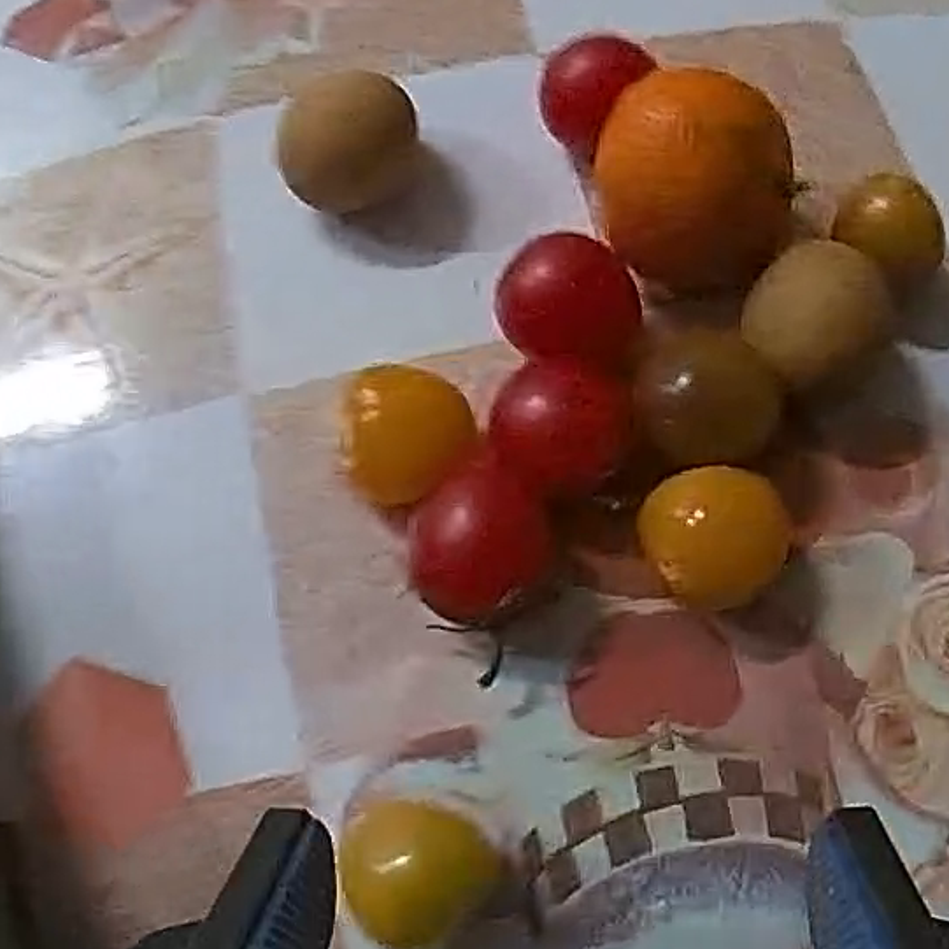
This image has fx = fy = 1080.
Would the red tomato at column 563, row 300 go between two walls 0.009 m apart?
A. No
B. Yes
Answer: A. No
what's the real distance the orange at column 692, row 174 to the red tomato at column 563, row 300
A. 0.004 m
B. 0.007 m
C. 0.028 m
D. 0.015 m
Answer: C. 0.028 m
